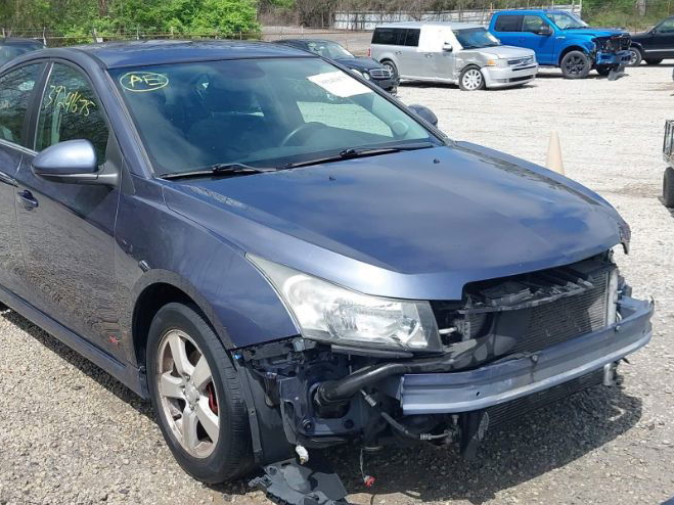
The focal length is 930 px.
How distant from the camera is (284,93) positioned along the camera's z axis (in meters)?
4.79

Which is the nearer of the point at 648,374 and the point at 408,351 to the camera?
the point at 408,351

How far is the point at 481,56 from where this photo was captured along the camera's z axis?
2391 cm

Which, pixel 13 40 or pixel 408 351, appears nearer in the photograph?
pixel 408 351

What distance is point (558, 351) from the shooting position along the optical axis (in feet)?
11.7

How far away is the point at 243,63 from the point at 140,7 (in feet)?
118

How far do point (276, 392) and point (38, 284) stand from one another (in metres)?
2.22

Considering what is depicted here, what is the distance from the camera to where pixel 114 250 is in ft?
13.5

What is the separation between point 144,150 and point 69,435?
144cm

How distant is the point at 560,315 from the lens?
12.0 feet

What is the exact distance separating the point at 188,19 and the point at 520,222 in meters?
35.9

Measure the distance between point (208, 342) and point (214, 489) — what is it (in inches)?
30.0

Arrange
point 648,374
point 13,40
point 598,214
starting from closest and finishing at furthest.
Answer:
point 598,214 < point 648,374 < point 13,40

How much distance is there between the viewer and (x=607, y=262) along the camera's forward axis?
3899 mm

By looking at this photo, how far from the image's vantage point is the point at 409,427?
11.1 feet

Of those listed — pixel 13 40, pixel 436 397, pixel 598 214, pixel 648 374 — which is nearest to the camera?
pixel 436 397

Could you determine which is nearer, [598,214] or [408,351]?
[408,351]

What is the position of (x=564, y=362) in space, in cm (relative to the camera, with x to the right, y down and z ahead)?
(86, 42, 356)

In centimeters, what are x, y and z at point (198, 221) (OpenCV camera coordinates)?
(-55, -13, 370)

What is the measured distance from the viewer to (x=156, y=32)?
36.6 m

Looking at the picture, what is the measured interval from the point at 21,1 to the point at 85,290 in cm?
3377

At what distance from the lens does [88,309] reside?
446 cm

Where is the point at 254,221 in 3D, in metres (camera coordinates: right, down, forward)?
(-0.32, -0.12, 3.58)
